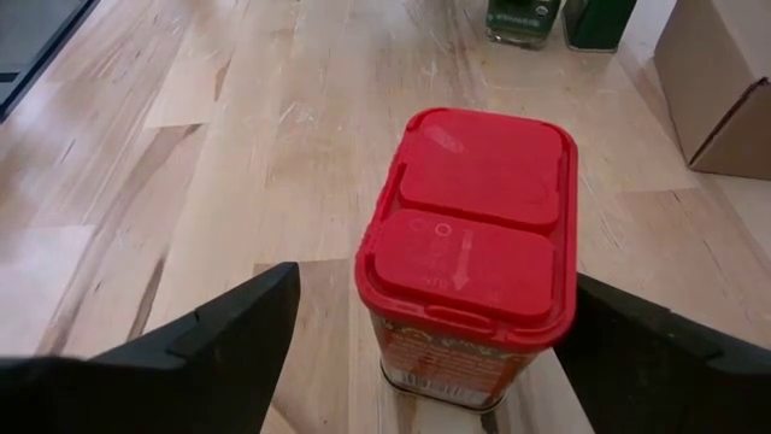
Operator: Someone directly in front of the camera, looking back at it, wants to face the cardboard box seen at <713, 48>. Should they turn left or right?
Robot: Left
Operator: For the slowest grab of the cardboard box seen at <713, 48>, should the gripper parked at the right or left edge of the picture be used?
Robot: Left
